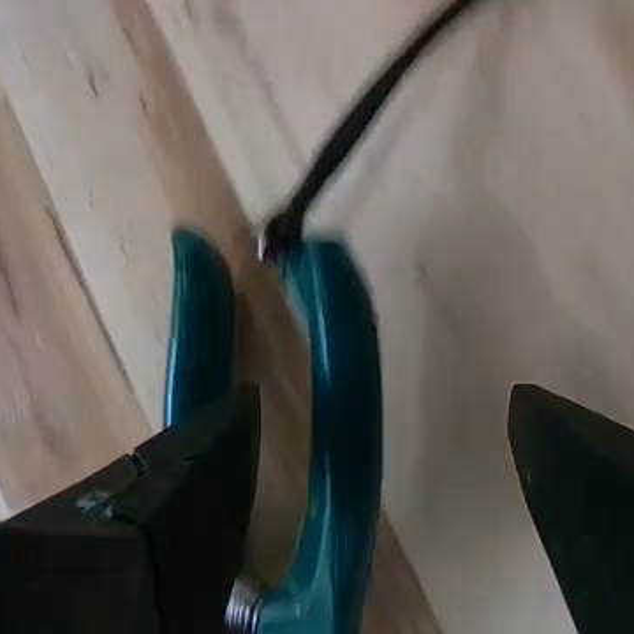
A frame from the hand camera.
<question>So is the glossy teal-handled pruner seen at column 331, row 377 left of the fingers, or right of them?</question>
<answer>Left</answer>
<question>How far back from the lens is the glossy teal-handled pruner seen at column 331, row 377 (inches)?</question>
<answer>~4.5 in</answer>
